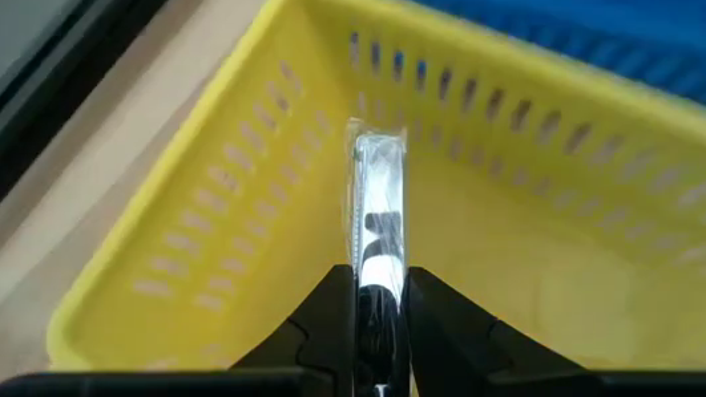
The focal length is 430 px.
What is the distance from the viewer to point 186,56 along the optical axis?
7.13 inches

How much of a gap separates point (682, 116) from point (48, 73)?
0.206 m

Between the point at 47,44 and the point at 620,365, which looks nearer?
the point at 620,365

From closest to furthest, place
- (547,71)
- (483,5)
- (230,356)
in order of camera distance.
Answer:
1. (547,71)
2. (230,356)
3. (483,5)

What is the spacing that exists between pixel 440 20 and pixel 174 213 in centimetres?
8.4

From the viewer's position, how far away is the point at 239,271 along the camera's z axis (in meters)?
0.142

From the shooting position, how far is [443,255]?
138mm

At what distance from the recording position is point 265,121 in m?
0.127

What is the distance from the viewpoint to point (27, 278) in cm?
16.2

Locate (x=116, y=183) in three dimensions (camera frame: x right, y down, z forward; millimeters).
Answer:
(-94, -6, 168)

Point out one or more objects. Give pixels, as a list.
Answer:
- clear wrapper (376, 199)

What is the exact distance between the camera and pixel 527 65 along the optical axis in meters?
0.096

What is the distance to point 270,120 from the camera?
0.129 metres

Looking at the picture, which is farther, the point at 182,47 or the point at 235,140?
the point at 182,47

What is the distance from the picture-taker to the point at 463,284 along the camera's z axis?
13.5cm

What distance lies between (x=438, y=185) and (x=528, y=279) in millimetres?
41

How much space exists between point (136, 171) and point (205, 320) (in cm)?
7.0

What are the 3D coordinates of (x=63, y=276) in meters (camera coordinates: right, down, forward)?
(-0.111, 0.030, 0.160)
